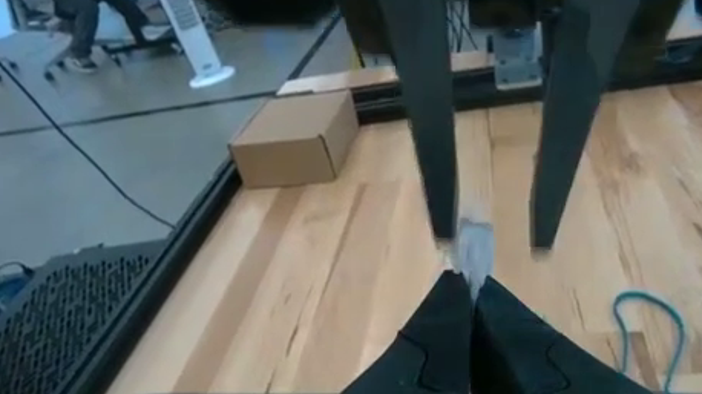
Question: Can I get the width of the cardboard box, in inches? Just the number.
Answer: 5.2

